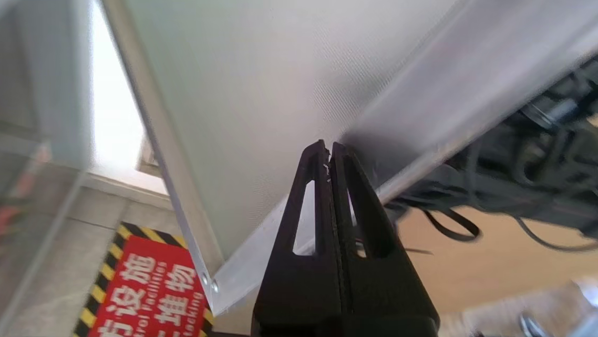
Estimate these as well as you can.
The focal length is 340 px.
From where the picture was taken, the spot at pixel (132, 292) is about 130.8 centimetres away.
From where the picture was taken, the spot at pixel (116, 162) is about 102.3 centimetres away.
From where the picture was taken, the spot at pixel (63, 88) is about 70.1 centimetres away.
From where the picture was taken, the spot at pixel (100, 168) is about 105.0 centimetres away.
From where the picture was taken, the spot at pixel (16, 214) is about 68.9 centimetres away.
